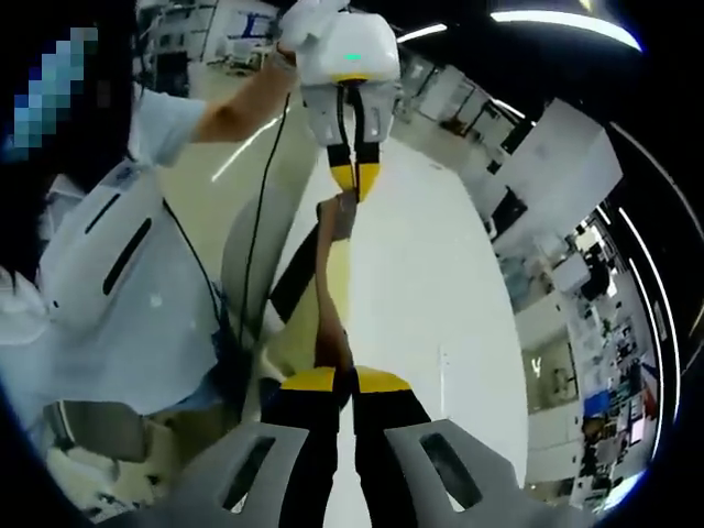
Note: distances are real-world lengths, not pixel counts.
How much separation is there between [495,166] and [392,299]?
333.7 cm

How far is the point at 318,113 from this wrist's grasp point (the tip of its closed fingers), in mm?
199

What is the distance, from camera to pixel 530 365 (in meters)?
2.098

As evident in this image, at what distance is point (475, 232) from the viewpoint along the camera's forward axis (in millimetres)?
1317

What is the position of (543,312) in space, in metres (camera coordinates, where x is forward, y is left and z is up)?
(1.737, -2.039, -0.491)

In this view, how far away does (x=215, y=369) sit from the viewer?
393 mm

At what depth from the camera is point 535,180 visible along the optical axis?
209.8 centimetres

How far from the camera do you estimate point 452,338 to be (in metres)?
0.774

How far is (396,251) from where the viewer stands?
91.0 cm

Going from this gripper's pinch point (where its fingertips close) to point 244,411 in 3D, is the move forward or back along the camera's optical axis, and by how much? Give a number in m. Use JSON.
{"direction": "forward", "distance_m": 0.291}

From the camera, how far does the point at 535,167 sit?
6.861 feet

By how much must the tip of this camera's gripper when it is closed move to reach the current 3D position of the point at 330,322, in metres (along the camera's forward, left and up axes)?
(0.009, 0.021, 0.021)

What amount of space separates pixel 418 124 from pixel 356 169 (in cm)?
627.7

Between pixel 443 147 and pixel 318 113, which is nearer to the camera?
pixel 318 113

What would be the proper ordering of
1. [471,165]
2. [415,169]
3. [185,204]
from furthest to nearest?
1. [471,165]
2. [185,204]
3. [415,169]

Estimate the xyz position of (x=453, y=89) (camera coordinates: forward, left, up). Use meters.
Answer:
(4.353, -2.810, 4.627)

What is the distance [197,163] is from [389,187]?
2169 millimetres

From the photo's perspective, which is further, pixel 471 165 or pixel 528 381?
pixel 471 165

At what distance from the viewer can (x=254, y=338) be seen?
1.791ft

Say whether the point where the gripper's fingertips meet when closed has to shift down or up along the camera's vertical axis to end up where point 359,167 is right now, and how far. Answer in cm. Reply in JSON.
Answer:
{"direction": "up", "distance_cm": 15.0}

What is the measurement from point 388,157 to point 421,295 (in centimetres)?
101.3

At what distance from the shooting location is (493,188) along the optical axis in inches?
110.09

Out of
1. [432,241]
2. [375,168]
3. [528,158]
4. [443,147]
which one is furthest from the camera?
[443,147]

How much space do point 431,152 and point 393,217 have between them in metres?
3.923

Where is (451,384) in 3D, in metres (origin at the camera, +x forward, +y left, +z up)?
(0.659, -0.354, -0.403)

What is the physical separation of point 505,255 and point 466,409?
8.791 ft
